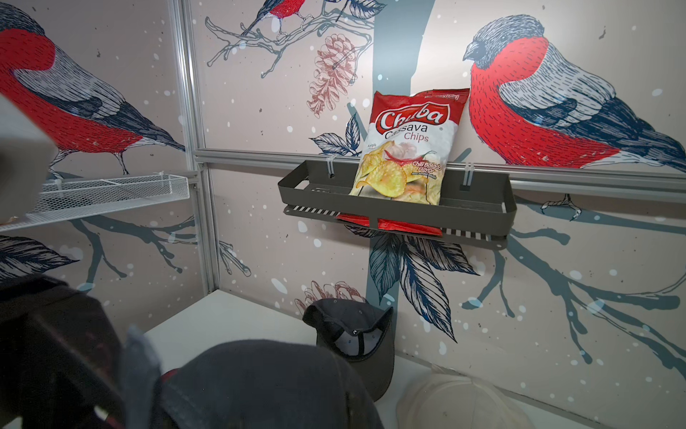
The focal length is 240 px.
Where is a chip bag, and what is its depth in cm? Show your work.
Position in the image: (413, 124)
Opposite edges: (368, 131), (450, 151)
Apparent size = sqrt((450 - 368)**2 + (151 - 131)**2) = 84 px
Real size ~ 16.1 cm
Distance from the camera = focal length * real size / apparent size = 240 * 16.1 / 84 = 46.0 cm
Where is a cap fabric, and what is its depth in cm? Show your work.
Position in the image: (353, 326)
Opposite edges: (326, 298), (393, 364)
Apparent size = sqrt((393 - 326)**2 + (364 - 298)**2) = 94 px
Real size ~ 21.5 cm
Distance from the camera = focal length * real size / apparent size = 240 * 21.5 / 94 = 54.9 cm
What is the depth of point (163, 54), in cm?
63.4
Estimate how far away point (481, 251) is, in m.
0.519
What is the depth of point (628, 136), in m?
0.385
